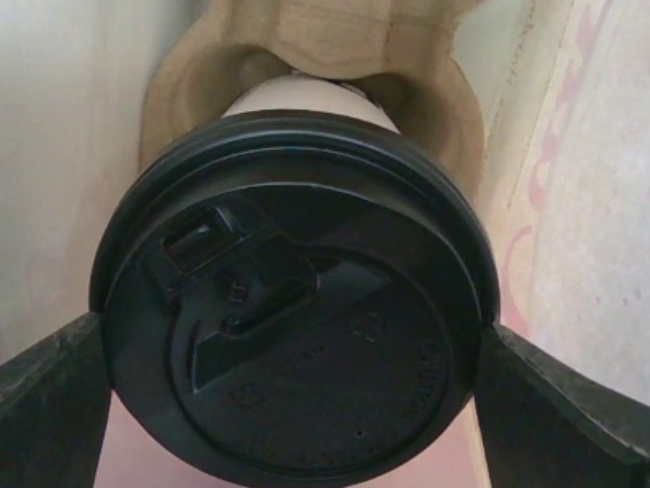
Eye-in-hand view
What depth would a depth sensor at the camera report for pixel (143, 271)? Answer in a sentence. Along the camera's viewing axis, pixel (143, 271) is 13.4 centimetres out.
Please compare pixel (613, 397) and pixel (177, 190) and say which is nearer to the camera. Answer in a sentence. Of pixel (613, 397) and pixel (177, 190), the lower depth value goes to pixel (613, 397).
Range to pixel (155, 430)? Answer in a sentence. From the lens, pixel (155, 430) is about 14.7 centimetres away.
Pixel (7, 380) — depth? Answer in a sentence. In camera coordinates, pixel (7, 380) has a depth of 10.4 centimetres.
Looking at this photo, what's the depth of pixel (530, 350)? Answer in a sentence. The camera is separated from pixel (530, 350) by 12.3 centimetres.
Can you measure pixel (613, 397) to pixel (530, 350)? Answer in a sentence. Pixel (613, 397) and pixel (530, 350) are 2.4 centimetres apart.
Depth estimate for pixel (515, 414), please. Answer in a sentence. The camera is separated from pixel (515, 414) by 11.7 centimetres.
Estimate the true distance between pixel (143, 271) and pixel (155, 430). Answer in a sentence. The 3D distance between pixel (143, 271) and pixel (155, 430) comes to 3.7 centimetres.
